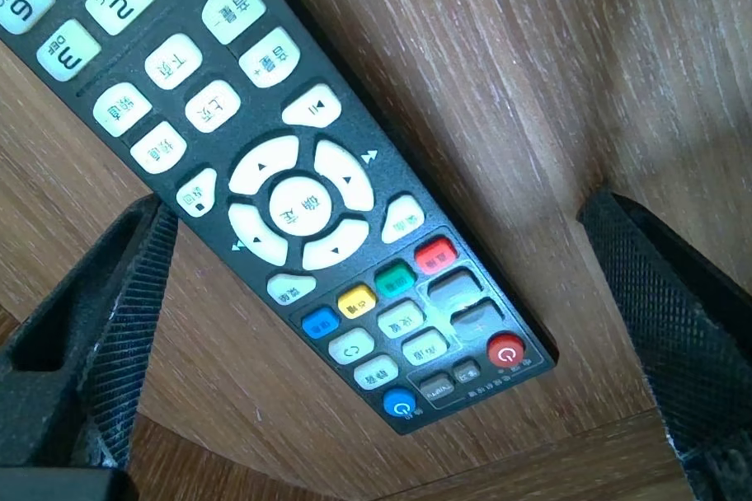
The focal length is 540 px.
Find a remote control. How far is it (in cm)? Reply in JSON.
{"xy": [150, 16], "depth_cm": 8.8}
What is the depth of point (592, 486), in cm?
14.3
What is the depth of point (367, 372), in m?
0.133
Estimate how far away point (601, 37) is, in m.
0.107
